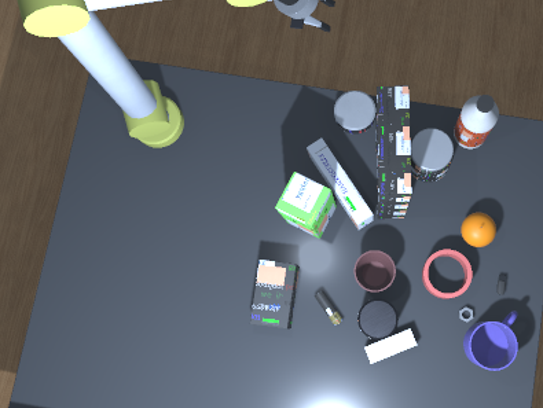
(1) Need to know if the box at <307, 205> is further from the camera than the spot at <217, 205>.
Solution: No
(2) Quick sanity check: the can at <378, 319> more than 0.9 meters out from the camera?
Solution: Yes
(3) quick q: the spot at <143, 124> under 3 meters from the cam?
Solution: Yes
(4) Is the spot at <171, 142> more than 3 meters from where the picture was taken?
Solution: No
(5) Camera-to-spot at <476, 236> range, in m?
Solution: Approx. 1.32 meters
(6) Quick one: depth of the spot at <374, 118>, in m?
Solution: Approx. 1.43 meters
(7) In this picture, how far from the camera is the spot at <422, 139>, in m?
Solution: Approx. 1.32 meters
